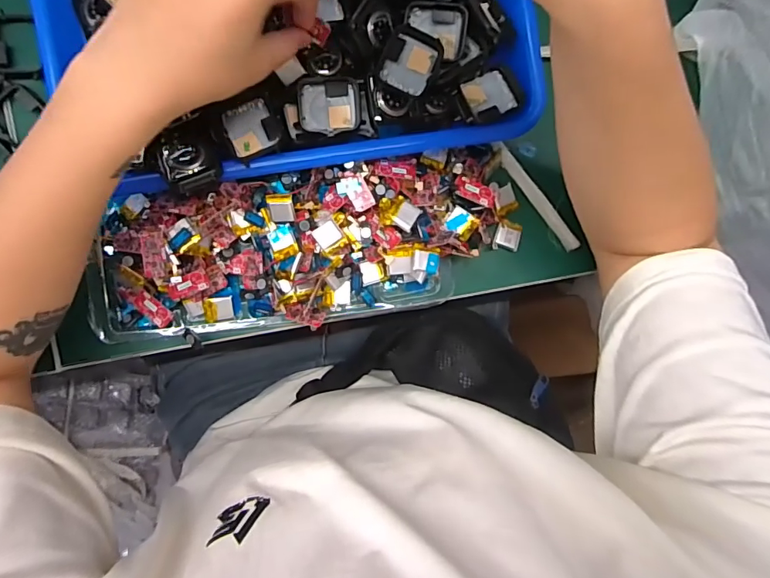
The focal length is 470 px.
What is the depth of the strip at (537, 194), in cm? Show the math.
Edge pixels: (494, 143), (575, 249)
Physical span: about 10.1 cm
Span in the image = sqrt((575 - 494)^2 + (249 - 143)^2) = 133 px
Distance from the camera = focal length * physical span / span in the image = 470 * 10.1 / 133 = 35.7 cm
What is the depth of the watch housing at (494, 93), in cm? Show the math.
Edge pixels: (462, 110), (513, 83)
Physical span: about 4.0 cm
Span in the image = sqrt((513 - 462)^2 + (110 - 83)^2) = 58 px
Distance from the camera = focal length * physical span / span in the image = 470 * 4.0 / 58 = 32.4 cm
